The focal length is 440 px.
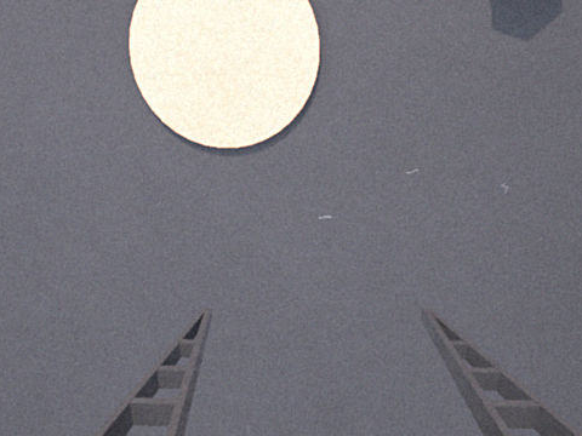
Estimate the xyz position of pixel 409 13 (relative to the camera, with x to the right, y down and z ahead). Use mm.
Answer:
(57, -99, 219)

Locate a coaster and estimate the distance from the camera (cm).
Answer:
[224,66], 22.0 cm

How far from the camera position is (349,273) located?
10.49 inches

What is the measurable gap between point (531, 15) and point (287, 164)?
138 mm

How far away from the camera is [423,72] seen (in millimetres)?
228

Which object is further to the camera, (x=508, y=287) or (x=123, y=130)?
(x=508, y=287)

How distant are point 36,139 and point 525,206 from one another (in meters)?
0.271

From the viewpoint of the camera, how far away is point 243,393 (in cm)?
29.6

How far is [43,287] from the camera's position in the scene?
0.870 feet

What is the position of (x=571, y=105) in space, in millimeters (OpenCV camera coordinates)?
(144, -58, 236)

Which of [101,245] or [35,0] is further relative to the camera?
[101,245]

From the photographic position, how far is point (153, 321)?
275mm

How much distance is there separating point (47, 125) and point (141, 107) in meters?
0.052

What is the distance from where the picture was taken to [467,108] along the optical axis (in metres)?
0.235

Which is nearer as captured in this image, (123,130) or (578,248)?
(123,130)

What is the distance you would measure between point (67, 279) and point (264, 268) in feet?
0.395

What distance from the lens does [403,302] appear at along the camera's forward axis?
27.4 centimetres

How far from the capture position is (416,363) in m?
0.290
